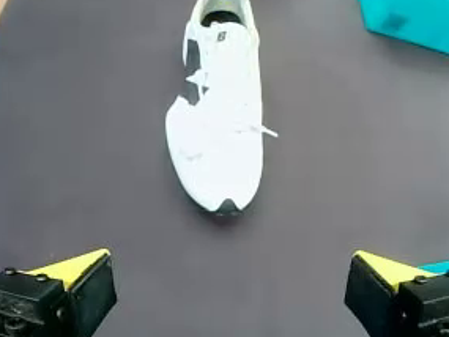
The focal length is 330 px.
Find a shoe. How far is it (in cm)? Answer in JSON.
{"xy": [215, 128], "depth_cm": 34.5}
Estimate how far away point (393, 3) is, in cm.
47.8
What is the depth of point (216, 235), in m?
0.37
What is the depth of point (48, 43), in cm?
42.4
